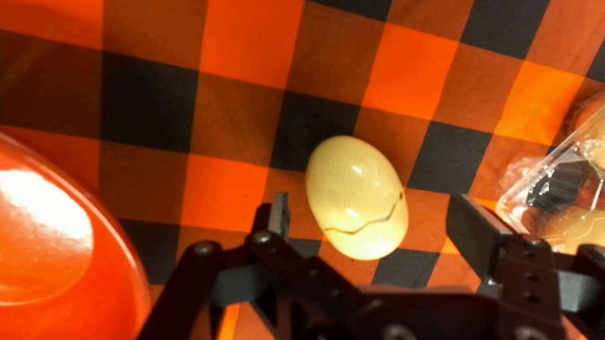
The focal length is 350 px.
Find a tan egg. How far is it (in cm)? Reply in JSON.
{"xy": [356, 196], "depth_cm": 15.3}
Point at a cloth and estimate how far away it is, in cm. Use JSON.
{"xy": [179, 97], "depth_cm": 15.8}
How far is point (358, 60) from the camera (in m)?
0.167
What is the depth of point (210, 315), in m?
0.093
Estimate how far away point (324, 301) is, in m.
0.085
